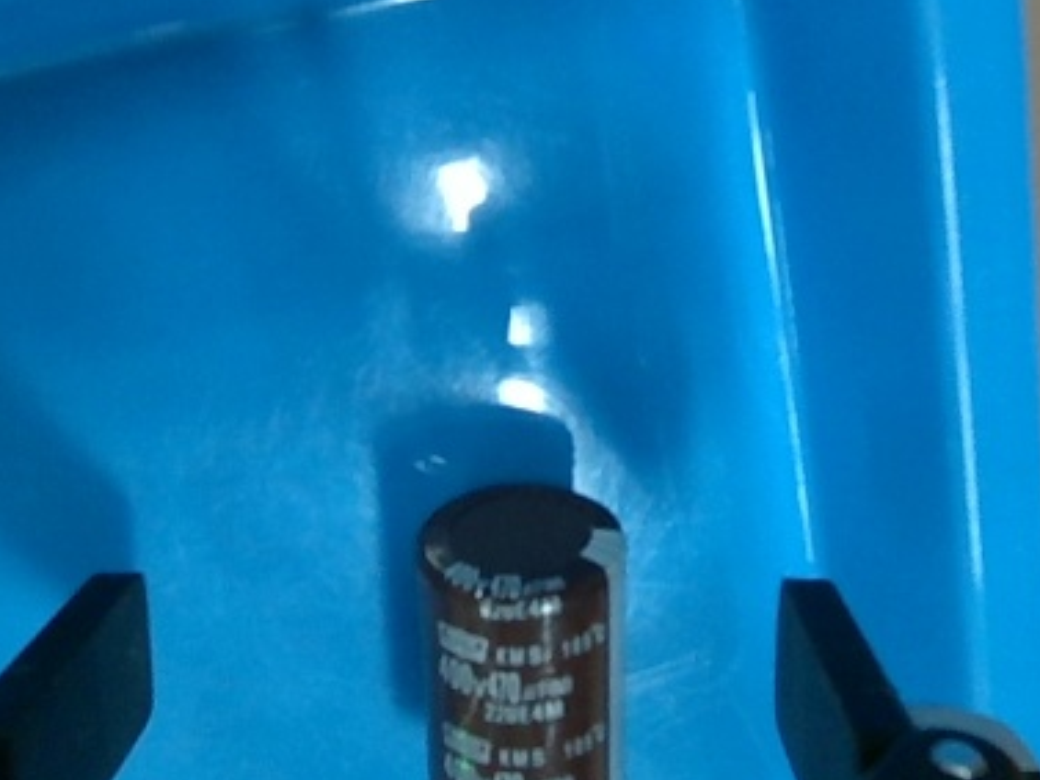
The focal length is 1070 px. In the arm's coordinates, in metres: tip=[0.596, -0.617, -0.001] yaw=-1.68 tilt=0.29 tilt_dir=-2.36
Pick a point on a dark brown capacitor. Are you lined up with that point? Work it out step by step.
Dark brown capacitor: pixel (528, 690)
Going straight down, the gripper lands at: (463, 636)
Gap right in the picture: about 0.005 m
Gap up in the picture: about 0.008 m (measured parallel to the ground, though from here the point appears below the landing spot)
Picture right, in the arm's axes = (cos(yaw), sin(yaw)) = (cos(-1.68), sin(-1.68)) = (-0.109, -0.994)
Picture up, in the arm's axes = (-sin(yaw), cos(yaw)) = (0.994, -0.109)
Move = gap right * picture right + gap up * picture up = 0.005 * (-0.109, -0.994) + 0.008 * (0.994, -0.109) = (0.007, -0.006) m
Goal = tip + move = (0.596, -0.617) + (0.007, -0.006) = (0.603, -0.623) m
Distance to move = sqrt(0.007^2 + (-0.006)^2) = 0.009 m
Lined up (within 0.02 m)? 0.009 < 0.02, so yes
